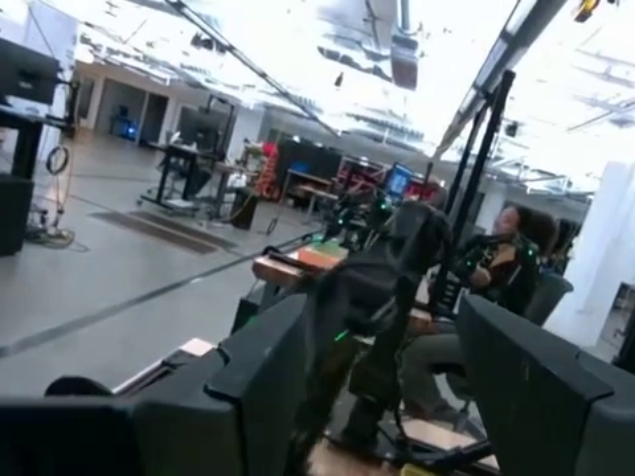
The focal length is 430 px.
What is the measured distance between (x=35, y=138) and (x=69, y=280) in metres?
1.365

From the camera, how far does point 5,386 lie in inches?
78.71

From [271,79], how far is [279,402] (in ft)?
19.228

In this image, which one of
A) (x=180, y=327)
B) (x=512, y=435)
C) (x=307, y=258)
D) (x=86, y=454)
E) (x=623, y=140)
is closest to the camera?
(x=86, y=454)

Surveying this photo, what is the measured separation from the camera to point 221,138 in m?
5.778

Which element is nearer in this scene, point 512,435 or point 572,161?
point 512,435

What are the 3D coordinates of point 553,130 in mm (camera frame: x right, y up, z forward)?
(2819, 1288, 4885)

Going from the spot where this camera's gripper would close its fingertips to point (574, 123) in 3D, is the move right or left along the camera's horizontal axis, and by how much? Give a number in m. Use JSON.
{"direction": "right", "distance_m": 2.986}

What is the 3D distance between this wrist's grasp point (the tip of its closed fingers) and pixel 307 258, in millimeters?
1989

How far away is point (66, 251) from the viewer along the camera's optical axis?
3.809 m

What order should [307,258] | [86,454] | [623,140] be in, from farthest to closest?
[623,140] > [307,258] > [86,454]

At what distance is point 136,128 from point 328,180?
266.1cm

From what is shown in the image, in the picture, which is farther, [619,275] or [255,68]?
[255,68]

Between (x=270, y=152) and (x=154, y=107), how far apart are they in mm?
1670

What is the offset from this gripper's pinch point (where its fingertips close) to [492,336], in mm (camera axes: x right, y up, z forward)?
(16, 0, -26)

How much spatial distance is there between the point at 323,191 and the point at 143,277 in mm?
2698

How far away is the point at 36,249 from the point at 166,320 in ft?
4.845

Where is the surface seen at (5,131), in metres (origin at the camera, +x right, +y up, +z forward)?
(-2.533, 0.869, 3.688)

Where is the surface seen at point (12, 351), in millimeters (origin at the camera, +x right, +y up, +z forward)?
(-1530, -571, 2264)

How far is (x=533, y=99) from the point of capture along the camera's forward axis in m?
4.880

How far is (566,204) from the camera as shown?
502.4 cm

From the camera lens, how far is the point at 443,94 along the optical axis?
5219 millimetres

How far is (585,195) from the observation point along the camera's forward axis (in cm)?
494.1

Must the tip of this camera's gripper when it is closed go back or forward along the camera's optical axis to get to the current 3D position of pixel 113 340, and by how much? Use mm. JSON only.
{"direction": "forward", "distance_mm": 2503}

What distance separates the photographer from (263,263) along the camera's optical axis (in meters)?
1.881

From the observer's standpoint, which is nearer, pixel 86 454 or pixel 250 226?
pixel 86 454

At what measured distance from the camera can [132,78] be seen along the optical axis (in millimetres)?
5878
